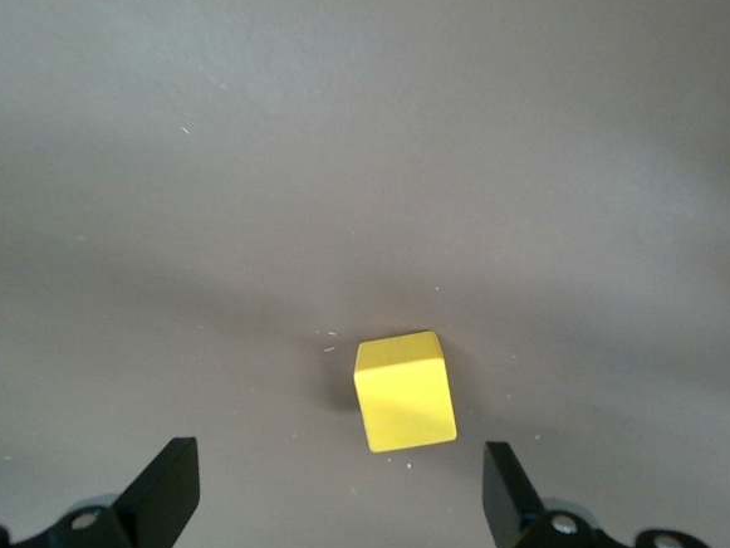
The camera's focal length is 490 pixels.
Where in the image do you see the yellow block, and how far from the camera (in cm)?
(406, 391), 26 centimetres

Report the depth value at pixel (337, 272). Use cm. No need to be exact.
30

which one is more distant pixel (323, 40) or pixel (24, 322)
pixel (24, 322)

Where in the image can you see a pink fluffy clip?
not in frame

